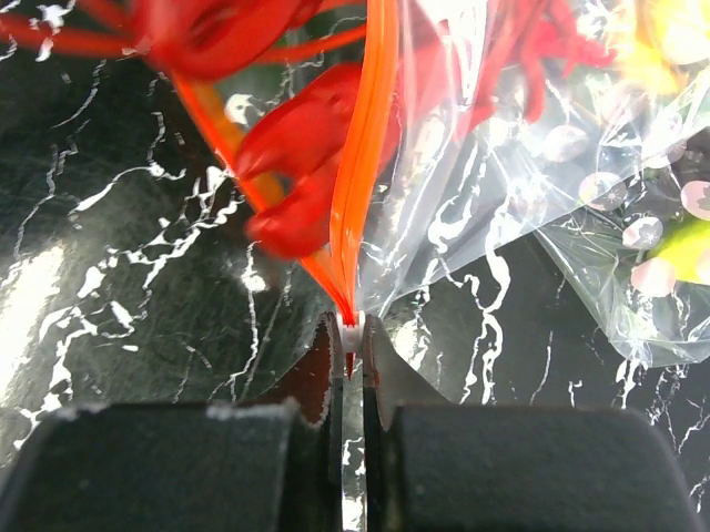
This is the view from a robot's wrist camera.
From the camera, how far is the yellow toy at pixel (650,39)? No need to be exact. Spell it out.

two hundred thirty-six millimetres

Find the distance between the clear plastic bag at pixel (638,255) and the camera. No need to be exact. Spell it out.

two hundred eighty-two millimetres

